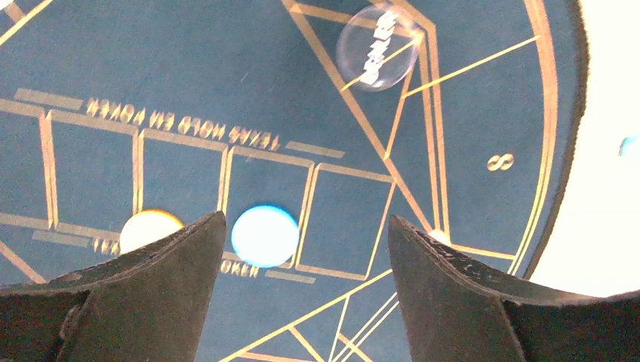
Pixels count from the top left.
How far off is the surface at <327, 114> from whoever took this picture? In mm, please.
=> 226 mm.
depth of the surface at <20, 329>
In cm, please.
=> 5.1 cm.
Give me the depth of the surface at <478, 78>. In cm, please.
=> 22.0 cm.
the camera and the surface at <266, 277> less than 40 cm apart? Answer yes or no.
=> Yes.
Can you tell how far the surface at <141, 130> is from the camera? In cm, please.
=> 22.7 cm.
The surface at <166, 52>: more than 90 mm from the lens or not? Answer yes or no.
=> Yes.
